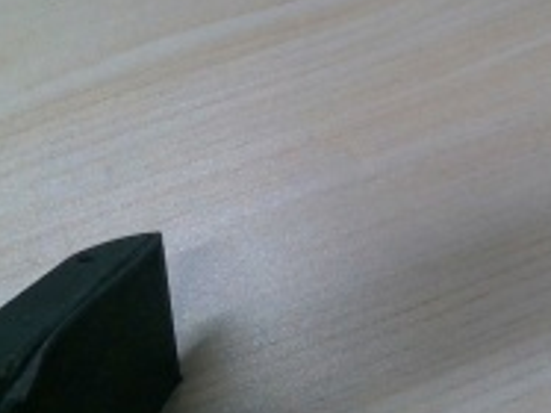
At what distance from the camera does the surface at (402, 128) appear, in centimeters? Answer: approximately 14.9 cm
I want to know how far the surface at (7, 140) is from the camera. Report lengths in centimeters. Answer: approximately 16.6 cm
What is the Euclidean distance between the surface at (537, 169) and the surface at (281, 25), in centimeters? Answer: approximately 7.7 cm
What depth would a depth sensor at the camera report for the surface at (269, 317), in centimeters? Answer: approximately 13.1 cm
